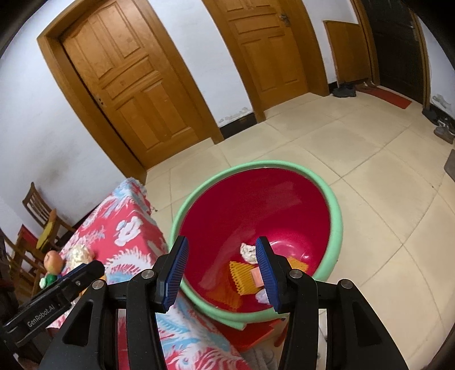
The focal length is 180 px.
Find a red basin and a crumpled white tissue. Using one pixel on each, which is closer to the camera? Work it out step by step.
Red basin: pixel (256, 210), depth ≈ 36.4 cm
Crumpled white tissue: pixel (248, 252), depth ≈ 41.4 cm
Compare the depths: 36.4 < 41.4
Closer to the camera: red basin
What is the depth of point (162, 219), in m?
1.171
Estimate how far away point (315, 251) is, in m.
0.343
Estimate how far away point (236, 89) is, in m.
1.284
